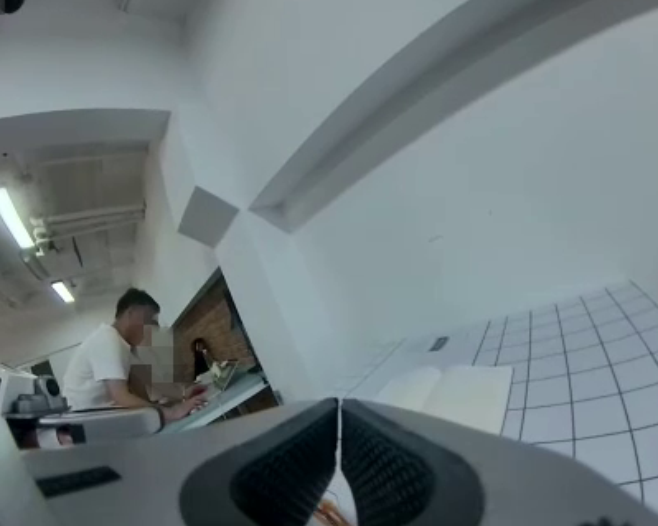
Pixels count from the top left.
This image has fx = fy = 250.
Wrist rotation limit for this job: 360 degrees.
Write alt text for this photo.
Wide-angle view past a black gripper of a white room with a gridded surface and a person seated at a table.
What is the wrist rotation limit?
360 degrees
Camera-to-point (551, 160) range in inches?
About 17in
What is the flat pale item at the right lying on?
The flat pale item is lying on the white surface with dark grid lines.
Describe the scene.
A dark, textured two-fingered gripper points into a white-walled room, with a white surface marked by a dark grid on the right. On the left, a person in a white shirt sits at a table under bright ceiling lights. Another person with dark hair is farther back near a brick wall.
